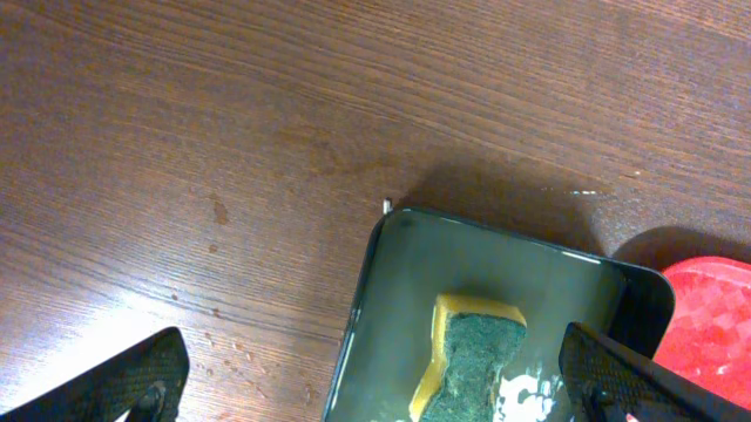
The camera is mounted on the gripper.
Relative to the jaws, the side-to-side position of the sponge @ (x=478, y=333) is 6.5 centimeters to the right.
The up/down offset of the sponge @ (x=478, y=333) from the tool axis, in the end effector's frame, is 10.2 centimeters down.
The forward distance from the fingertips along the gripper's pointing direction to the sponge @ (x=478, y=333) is 11.1 centimeters.
